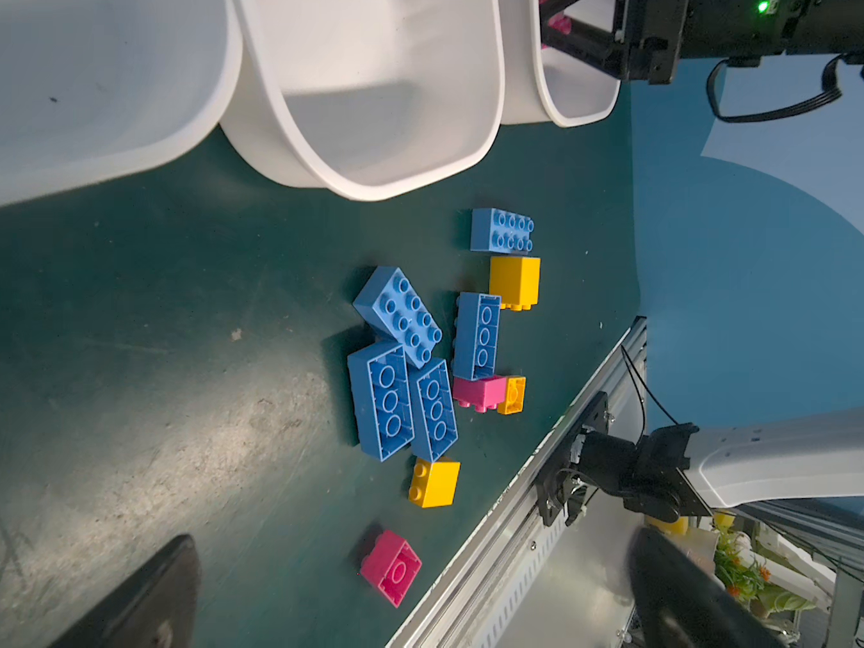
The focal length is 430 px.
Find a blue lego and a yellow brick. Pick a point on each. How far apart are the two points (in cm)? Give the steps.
Blue lego: pixel (389, 305), depth ≈ 26.8 cm
Yellow brick: pixel (513, 270), depth ≈ 36.9 cm
Offset in the image plane ≈ 10.3 cm
Depth offset = 36.9 - 26.8 = 10.1 cm
Total distance = sqrt(offset in the image plane^2 + depth offset^2) = sqrt(10.3^2 + 10.1^2) = 14.4 cm
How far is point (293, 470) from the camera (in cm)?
25.0
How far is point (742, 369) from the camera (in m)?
0.661
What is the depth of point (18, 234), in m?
0.154
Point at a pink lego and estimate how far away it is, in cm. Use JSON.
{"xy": [393, 563], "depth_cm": 30.0}
